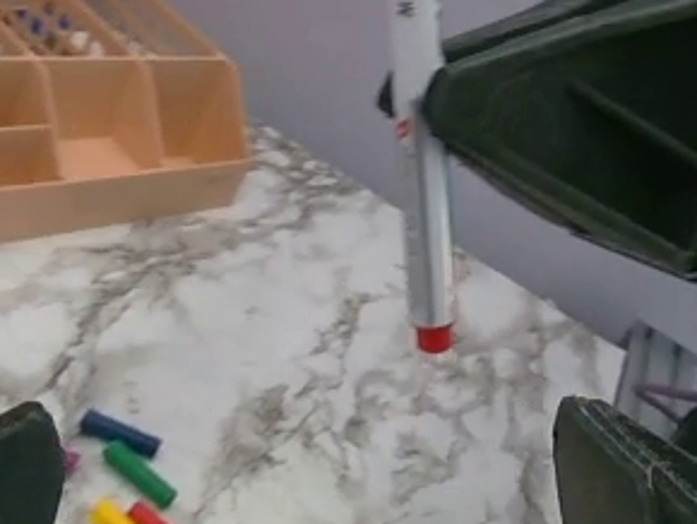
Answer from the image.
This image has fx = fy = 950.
**does the point at (515, 255) sit closer to the lens than the point at (323, 448) does
(yes/no)**
no

**Distance of the point at (80, 361) relative to the point at (515, 255) (centimeters)? No need to be exact.**
45cm

**depth from camera for the point at (633, 467)
Give it in centimeters. No need to be exact.**
11cm

**Give an estimate of the distance between the point at (633, 467) and the point at (469, 366). Give it in centimeters. No need to be exact.**
58cm

**So how far is the point at (681, 517) from the point at (323, 448) (centimeters)? No need to be exact.**
46cm

**How far is the point at (80, 361) from me, looking through this camera (centimeters)? No need to be exact.**
51cm

